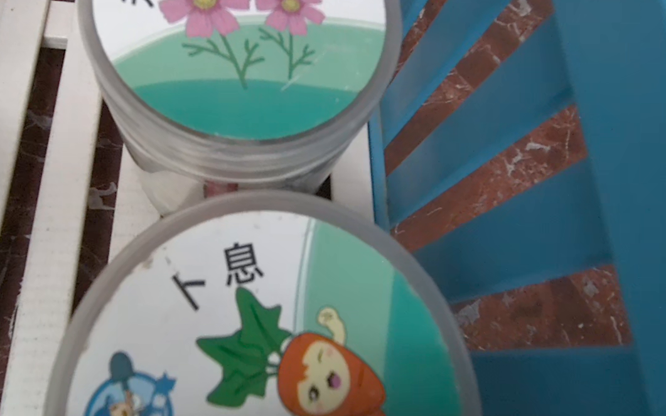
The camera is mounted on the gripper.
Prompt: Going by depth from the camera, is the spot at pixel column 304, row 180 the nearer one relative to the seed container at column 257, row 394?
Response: No.

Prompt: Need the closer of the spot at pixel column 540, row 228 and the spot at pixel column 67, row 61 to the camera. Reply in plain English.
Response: That's the spot at pixel column 540, row 228.

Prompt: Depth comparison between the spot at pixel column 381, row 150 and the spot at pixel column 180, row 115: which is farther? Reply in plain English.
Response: The more distant is the spot at pixel column 381, row 150.

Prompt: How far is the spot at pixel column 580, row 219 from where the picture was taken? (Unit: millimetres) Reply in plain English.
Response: 97 mm from the camera.

